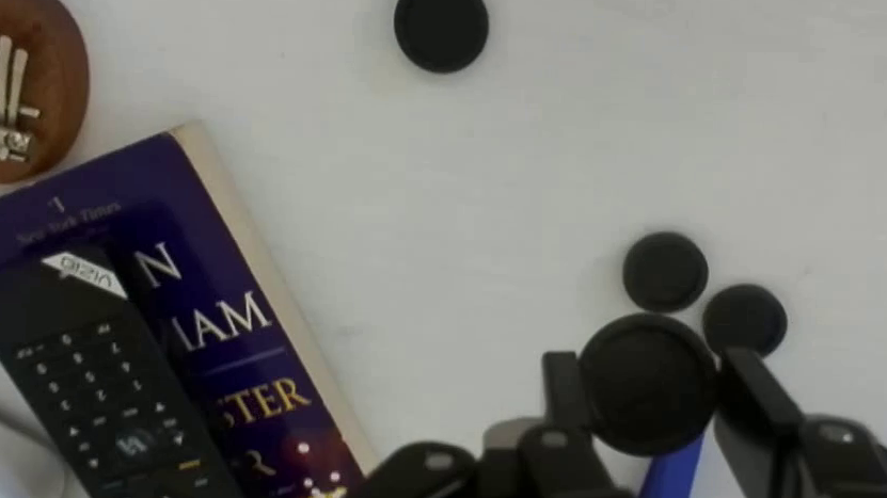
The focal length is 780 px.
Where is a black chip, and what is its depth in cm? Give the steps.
Pixel: (648, 370)
Opposite edges: (635, 315), (667, 452)
Size in the image = sqrt((667 - 635)^2 + (452 - 315)^2) = 141 px
Physical size: about 2.9 cm
Distance = focal length * physical size / size in the image = 780 * 2.9 / 141 = 16.0 cm
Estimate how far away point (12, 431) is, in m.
0.331
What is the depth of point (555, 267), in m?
0.296
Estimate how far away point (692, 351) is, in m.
0.166
